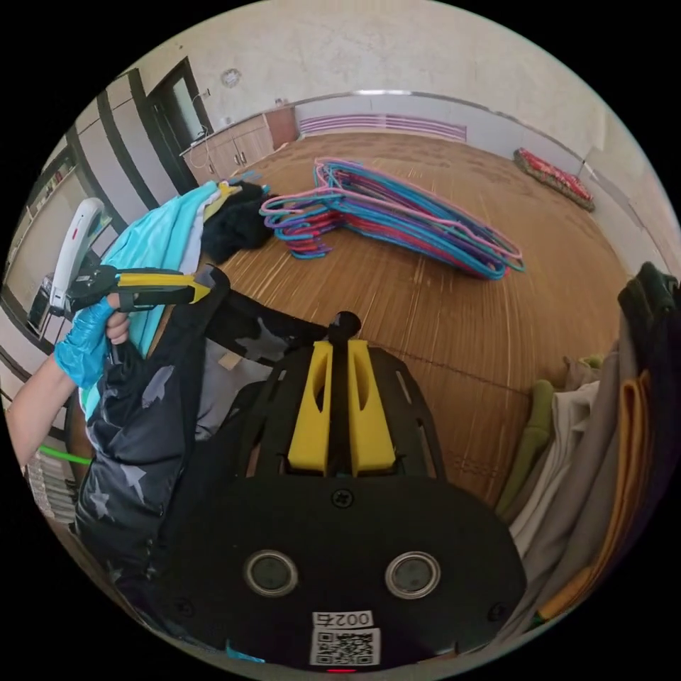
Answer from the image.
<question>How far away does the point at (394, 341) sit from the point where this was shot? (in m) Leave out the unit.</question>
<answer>0.229</answer>
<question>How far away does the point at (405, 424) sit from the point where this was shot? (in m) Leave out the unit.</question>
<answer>0.069</answer>
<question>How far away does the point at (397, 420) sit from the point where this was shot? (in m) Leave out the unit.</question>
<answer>0.071</answer>
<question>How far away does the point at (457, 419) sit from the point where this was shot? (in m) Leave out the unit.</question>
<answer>0.182</answer>
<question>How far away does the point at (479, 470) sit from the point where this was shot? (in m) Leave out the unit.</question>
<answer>0.153</answer>
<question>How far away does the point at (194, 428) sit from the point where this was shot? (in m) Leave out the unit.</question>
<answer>0.184</answer>
